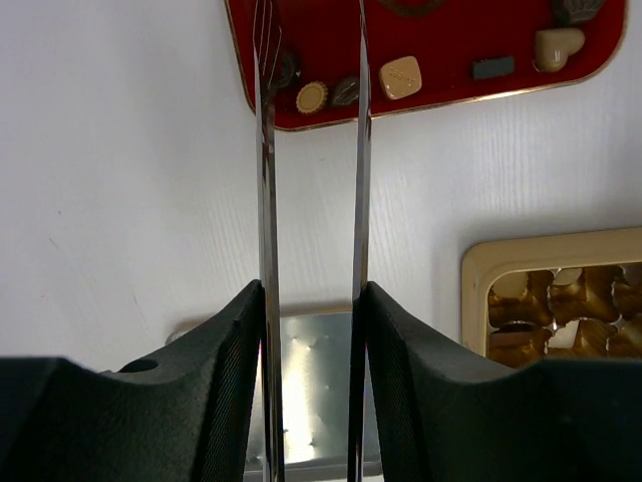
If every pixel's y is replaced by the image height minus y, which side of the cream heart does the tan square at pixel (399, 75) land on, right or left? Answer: left
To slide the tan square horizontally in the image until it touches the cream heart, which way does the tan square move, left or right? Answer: right
